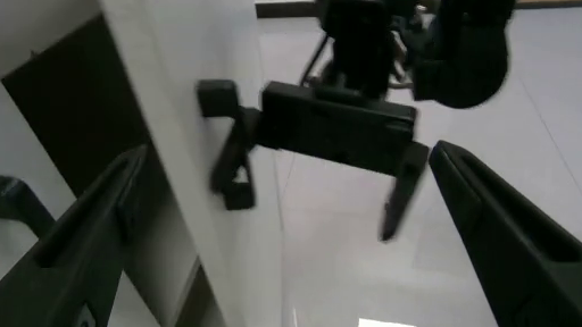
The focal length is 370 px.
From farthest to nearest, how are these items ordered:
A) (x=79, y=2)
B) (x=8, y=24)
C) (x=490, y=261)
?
(x=79, y=2)
(x=8, y=24)
(x=490, y=261)

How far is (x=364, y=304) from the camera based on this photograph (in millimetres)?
806

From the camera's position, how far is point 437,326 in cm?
76.2

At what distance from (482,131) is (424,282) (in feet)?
1.799

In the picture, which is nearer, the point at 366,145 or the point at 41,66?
the point at 41,66

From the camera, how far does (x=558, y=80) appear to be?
1341 millimetres

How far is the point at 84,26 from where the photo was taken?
0.236m

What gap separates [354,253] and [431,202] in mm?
269

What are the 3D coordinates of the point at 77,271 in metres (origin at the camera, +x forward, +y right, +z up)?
(0.075, -0.045, -0.023)

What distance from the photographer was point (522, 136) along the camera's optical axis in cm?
112.4

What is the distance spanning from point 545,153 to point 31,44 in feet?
3.957

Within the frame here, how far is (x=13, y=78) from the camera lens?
0.187 m

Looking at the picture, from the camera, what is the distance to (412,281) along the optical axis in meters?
0.839

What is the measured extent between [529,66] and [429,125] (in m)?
0.559

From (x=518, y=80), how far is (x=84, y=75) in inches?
57.71

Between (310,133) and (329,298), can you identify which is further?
(329,298)

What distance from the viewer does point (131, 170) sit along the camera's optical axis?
11.2 cm

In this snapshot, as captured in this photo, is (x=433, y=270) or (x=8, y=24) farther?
(x=433, y=270)

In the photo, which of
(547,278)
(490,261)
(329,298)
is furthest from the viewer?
(329,298)

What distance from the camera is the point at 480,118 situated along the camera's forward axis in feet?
3.909

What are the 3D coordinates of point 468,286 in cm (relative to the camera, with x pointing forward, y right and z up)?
(82.2, 38.5, -26.9)

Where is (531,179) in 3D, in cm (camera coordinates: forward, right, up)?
(99.4, 61.6, -4.4)

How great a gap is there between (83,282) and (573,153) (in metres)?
1.281
